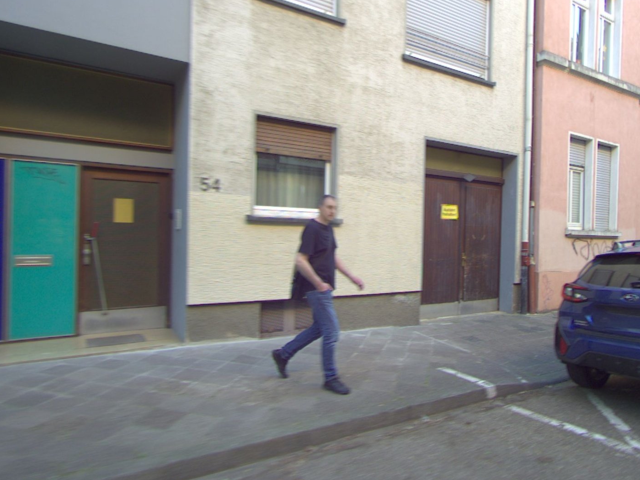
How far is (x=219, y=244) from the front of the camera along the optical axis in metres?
5.69

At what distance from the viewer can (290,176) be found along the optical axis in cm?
658

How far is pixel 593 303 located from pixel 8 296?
626 cm

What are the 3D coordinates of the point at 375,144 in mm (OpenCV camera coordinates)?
(843, -1397, 6798)

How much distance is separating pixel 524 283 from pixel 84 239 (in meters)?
7.47

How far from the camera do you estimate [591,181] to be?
9401mm

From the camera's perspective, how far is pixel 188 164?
5.45 metres

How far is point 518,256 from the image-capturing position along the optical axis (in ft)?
27.8

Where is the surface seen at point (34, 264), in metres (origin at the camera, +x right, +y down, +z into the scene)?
(-3.32, 0.28, 5.53)

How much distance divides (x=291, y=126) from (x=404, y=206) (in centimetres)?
219

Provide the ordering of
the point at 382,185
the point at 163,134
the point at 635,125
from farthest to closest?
1. the point at 635,125
2. the point at 382,185
3. the point at 163,134

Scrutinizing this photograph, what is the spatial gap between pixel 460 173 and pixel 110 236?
5.74 m

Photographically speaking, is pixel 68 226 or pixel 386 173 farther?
pixel 386 173

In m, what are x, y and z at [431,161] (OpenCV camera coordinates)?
(1.97, -1.32, 7.77)

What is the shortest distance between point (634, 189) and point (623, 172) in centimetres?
91

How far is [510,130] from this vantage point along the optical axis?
27.1ft

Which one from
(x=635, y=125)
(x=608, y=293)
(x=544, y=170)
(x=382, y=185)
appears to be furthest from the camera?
(x=635, y=125)

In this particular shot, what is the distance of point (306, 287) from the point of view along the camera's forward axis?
4173mm

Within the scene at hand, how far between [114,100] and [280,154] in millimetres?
2165

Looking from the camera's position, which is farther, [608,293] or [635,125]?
[635,125]

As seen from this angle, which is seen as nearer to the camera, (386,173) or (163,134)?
(163,134)

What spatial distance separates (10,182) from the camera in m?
5.40

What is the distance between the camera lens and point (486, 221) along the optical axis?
8531 millimetres
